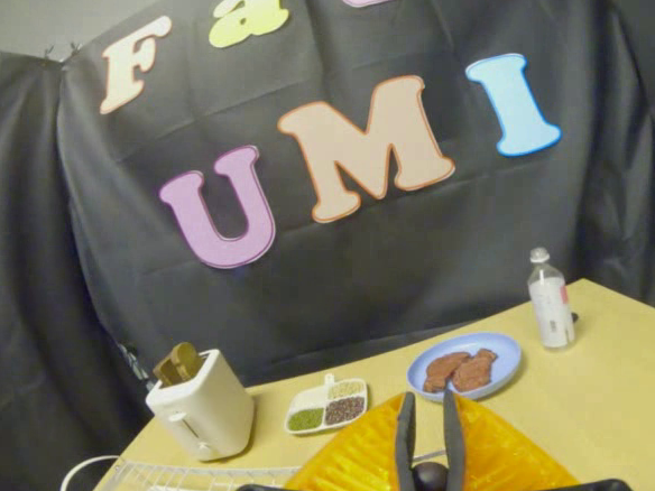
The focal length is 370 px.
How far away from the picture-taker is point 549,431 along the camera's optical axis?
35.4cm

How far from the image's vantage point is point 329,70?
0.883 metres

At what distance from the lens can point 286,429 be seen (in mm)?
600

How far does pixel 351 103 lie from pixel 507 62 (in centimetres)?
44.6

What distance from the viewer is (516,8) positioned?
2.512 ft

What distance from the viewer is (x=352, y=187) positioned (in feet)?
3.006

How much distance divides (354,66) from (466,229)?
1.899 feet

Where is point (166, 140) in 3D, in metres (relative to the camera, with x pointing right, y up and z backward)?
(-0.495, 0.344, -0.974)

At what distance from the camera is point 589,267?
0.819 meters

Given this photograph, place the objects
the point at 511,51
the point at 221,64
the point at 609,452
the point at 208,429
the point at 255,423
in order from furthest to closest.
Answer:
the point at 221,64
the point at 511,51
the point at 255,423
the point at 208,429
the point at 609,452

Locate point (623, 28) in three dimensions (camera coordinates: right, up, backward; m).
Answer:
(0.828, 0.812, -0.656)

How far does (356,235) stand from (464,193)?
30.3cm

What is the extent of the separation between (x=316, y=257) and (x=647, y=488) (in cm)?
88.2

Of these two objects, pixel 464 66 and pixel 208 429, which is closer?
pixel 208 429

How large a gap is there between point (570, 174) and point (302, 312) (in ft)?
2.733

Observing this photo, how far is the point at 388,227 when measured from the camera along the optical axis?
0.918 m

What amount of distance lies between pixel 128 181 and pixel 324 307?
74.7cm

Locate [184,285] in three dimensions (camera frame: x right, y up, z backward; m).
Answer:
(-0.428, -0.126, -1.022)

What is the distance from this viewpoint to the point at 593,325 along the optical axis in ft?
1.726

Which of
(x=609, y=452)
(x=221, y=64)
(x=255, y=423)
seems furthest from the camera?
(x=221, y=64)

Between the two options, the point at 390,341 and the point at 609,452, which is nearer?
the point at 609,452

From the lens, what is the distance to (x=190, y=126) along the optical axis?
958mm
